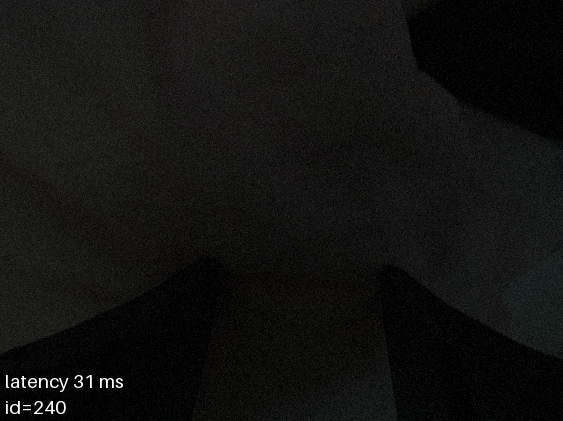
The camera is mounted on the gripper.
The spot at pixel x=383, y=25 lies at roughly 141 millimeters from the camera.
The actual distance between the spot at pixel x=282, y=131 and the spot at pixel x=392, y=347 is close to 72 millimeters.
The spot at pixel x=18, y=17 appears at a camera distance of 131 millimeters.
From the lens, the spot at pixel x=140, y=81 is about 143 millimeters away.
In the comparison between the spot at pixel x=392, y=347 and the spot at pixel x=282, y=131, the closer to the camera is the spot at pixel x=392, y=347.
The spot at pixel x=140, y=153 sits 147 millimeters from the camera.
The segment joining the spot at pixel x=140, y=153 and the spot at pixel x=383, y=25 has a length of 85 millimeters.
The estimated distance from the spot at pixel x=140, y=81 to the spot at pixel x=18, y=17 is 34 millimeters.
